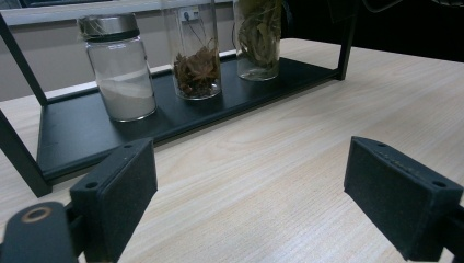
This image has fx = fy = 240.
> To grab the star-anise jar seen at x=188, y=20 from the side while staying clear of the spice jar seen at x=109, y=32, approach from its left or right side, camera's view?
Right.
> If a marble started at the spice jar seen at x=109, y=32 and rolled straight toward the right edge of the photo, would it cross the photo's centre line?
Yes.
